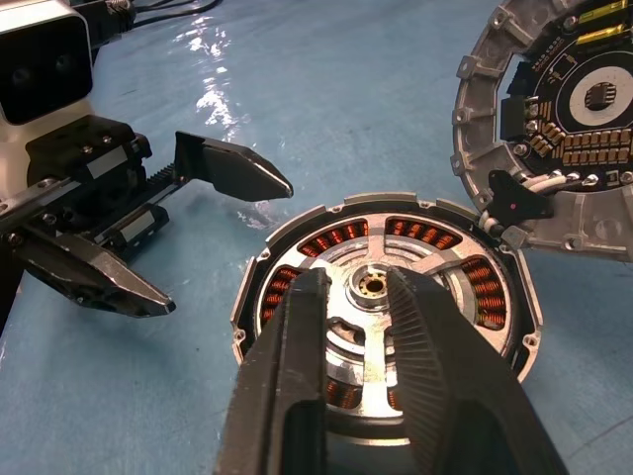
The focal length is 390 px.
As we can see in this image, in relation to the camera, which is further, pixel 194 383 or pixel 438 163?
pixel 438 163

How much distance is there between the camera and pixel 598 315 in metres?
0.141

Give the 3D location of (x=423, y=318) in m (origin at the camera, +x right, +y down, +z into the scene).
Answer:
(0.022, 0.015, 0.076)

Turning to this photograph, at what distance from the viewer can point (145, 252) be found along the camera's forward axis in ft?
0.706

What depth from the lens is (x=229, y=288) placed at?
0.185 m

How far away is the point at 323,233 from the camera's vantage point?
0.155 m

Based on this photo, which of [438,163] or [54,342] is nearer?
[54,342]

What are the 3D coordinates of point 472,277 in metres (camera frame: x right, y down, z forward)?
(0.053, 0.013, 0.130)

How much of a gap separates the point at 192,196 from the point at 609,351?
21.8 cm

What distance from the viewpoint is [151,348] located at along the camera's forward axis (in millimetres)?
169

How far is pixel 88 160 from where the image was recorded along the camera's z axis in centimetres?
17.3

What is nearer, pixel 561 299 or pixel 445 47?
pixel 561 299

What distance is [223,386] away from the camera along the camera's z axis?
5.91 inches

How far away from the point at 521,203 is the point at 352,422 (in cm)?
8.5

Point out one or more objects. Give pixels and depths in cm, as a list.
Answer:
- spoked rotor (377, 316): 11.6 cm

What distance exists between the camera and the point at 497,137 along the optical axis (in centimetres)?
13.6

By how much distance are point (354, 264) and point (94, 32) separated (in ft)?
0.517

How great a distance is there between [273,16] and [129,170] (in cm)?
38.1
